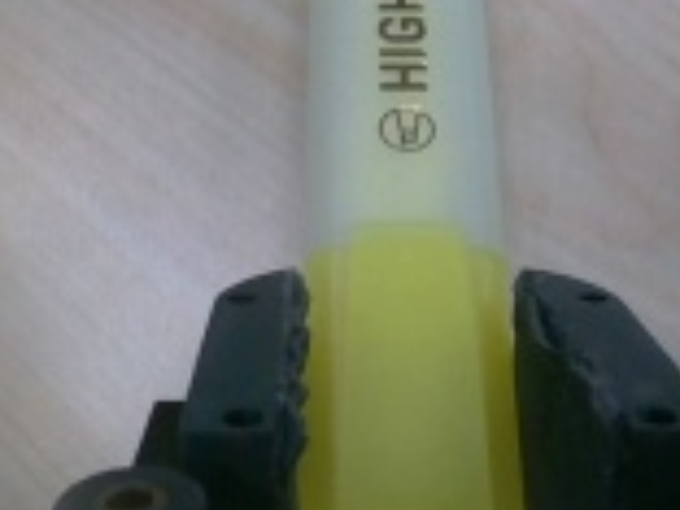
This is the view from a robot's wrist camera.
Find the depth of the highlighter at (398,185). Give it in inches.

4.0 in.

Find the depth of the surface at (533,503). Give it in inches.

3.5 in.

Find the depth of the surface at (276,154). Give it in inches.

5.4 in.

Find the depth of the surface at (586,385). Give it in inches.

3.0 in.

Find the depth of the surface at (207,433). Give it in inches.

2.9 in.

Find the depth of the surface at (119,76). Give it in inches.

5.8 in.

